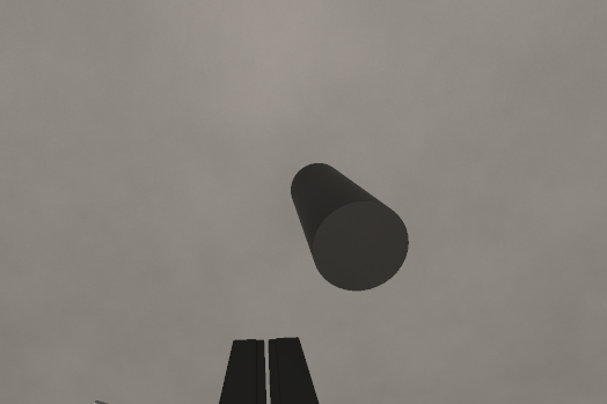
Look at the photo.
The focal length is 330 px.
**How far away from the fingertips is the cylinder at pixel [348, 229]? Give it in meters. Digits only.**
0.039

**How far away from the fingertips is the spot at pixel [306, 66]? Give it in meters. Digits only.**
0.122

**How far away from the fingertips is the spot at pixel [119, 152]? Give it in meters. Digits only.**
0.121

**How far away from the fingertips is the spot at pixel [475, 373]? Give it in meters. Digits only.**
0.178

